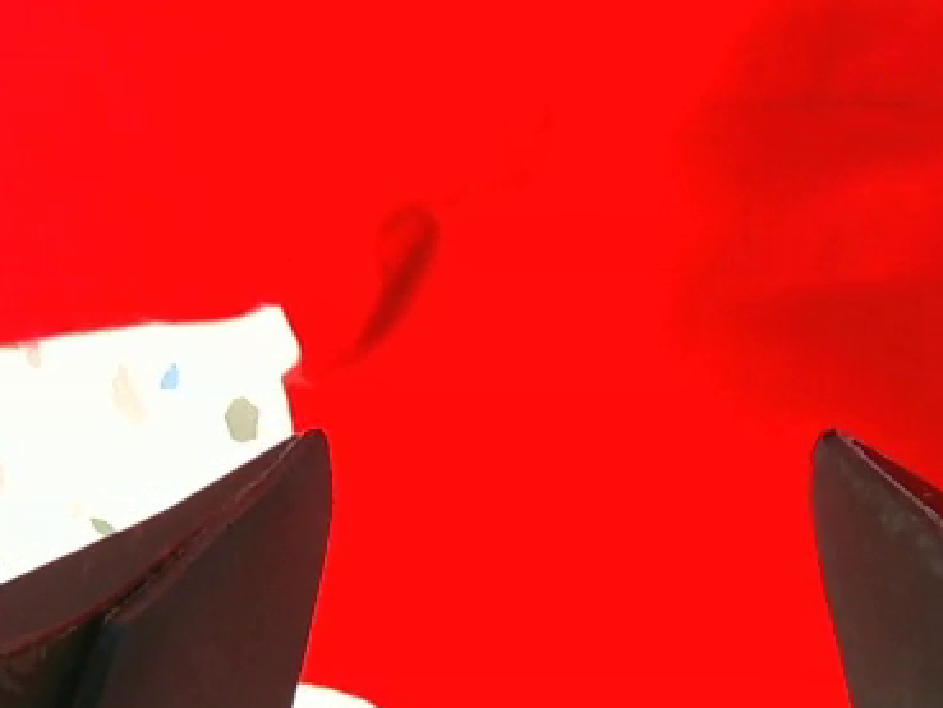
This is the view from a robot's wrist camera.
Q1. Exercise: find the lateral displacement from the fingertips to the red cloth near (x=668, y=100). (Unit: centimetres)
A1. 1.9 centimetres to the right

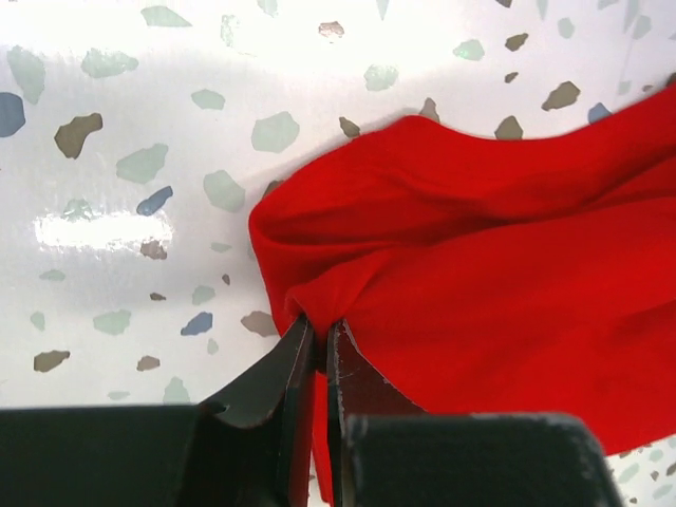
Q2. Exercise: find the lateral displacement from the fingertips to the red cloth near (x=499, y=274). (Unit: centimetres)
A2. 7.5 centimetres to the right

